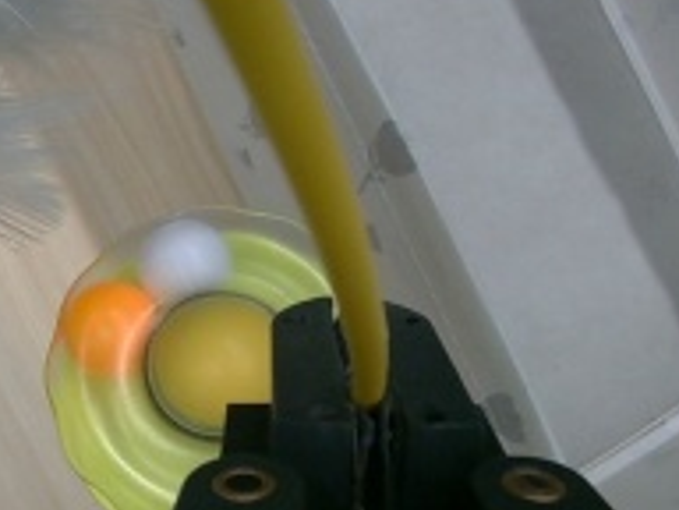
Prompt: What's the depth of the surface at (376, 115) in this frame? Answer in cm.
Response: 25.1cm

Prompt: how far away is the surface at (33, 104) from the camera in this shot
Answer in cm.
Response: 40.7cm

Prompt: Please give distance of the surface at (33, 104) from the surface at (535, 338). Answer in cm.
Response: 31.3cm

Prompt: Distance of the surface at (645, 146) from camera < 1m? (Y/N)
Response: Y

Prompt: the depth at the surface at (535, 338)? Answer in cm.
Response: 46.3cm

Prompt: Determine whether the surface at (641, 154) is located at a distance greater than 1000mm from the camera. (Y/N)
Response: N

